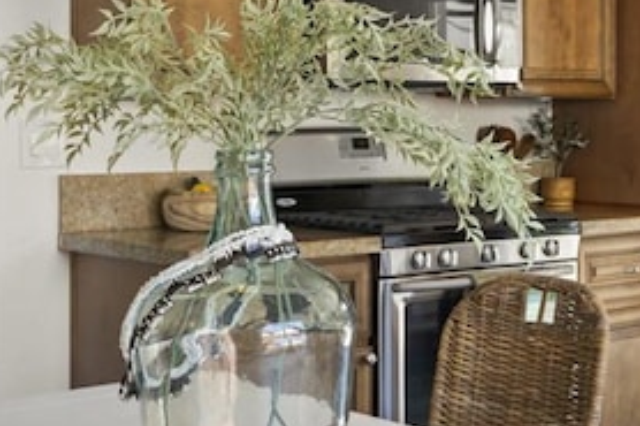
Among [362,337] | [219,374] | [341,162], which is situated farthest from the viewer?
[341,162]

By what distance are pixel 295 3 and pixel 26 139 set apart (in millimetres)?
2325

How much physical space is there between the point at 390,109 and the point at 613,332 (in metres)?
2.81

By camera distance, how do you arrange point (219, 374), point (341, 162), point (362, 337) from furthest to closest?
point (341, 162)
point (362, 337)
point (219, 374)

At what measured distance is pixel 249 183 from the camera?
1653 millimetres

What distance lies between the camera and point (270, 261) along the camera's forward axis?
1.63 metres

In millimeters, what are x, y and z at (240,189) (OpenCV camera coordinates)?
(-92, -27, 1651)

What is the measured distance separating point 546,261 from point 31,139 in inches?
58.9

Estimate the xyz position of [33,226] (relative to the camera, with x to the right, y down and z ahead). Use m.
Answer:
(-0.76, 0.03, 3.84)

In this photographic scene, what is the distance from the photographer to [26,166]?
12.5 feet

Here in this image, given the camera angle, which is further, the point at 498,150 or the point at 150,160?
the point at 150,160

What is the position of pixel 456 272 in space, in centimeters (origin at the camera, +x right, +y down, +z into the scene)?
(38, 17, 388)

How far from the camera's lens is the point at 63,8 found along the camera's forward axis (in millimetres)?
3875

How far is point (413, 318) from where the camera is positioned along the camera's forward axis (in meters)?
3.80

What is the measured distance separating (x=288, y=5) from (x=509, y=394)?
99 cm

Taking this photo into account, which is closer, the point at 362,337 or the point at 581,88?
the point at 362,337

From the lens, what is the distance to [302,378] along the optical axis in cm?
164

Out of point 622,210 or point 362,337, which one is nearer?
point 362,337

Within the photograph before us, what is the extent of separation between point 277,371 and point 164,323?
0.46 ft

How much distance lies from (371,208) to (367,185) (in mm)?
83

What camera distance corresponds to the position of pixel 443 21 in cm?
430

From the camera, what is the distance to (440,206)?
182 inches

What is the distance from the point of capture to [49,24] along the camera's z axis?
151 inches
